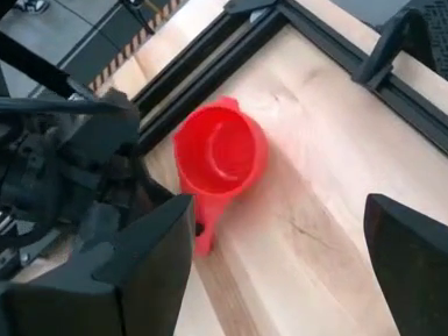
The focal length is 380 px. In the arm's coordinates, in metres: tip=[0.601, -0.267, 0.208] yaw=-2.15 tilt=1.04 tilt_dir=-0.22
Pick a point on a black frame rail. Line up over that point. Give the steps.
Black frame rail: at (336, 40)
Going straight down, the gripper lands at: (408, 311)
Error right in the image ≈ -0.006 m
Error up in the image ≈ 0.237 m
Image right, in the arm's axes = (cos(yaw), sin(yaw)) = (cos(-2.15), sin(-2.15)) = (-0.547, -0.837)
Image up, in the arm's axes = (-sin(yaw), cos(yaw)) = (0.837, -0.547)
Move = error right · image right + error up · image up = -0.006 · (-0.547, -0.837) + 0.237 · (0.837, -0.547) = (0.202, -0.125) m
Target = tip + move = (0.601, -0.267) + (0.202, -0.125) = (0.803, -0.392) m
Distance to move = √(0.202² + (-0.125)²) = 0.238 m
Lined up already (within 0.02 m)? 0.238 ≥ 0.02, so no
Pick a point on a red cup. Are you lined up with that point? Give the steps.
Red cup: at (217, 150)
Going straight down, the gripper lands at: (408, 311)
Error right in the image ≈ -0.135 m
Error up in the image ≈ 0.150 m
Image right, in the arm's axes = (cos(yaw), sin(yaw)) = (cos(-2.15), sin(-2.15)) = (-0.547, -0.837)
Image up, in the arm's axes = (-sin(yaw), cos(yaw)) = (0.837, -0.547)
Move = error right · image right + error up · image up = -0.135 · (-0.547, -0.837) + 0.150 · (0.837, -0.547) = (0.199, 0.031) m
Target = tip + move = (0.601, -0.267) + (0.199, 0.031) = (0.800, -0.236) m
Distance to move = √(0.199² + 0.031²) = 0.201 m
Lined up (within 0.02 m)? 0.201 ≥ 0.02, so no
